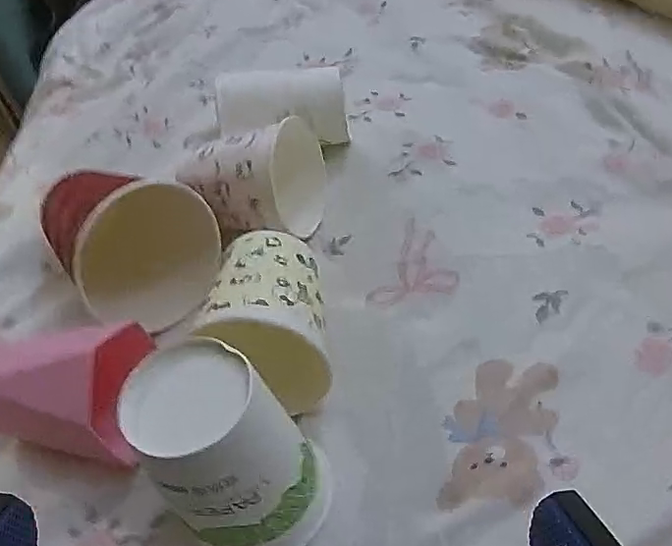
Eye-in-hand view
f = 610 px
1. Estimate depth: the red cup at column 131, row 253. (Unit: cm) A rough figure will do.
31 centimeters
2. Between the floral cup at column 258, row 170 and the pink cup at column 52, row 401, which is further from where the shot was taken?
the floral cup
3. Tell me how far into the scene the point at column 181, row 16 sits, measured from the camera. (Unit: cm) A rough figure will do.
61 centimeters
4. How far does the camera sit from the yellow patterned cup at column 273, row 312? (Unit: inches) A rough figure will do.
10 inches
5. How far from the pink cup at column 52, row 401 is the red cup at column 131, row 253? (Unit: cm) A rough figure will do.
10 centimeters
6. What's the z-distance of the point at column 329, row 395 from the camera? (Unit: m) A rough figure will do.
0.28 meters
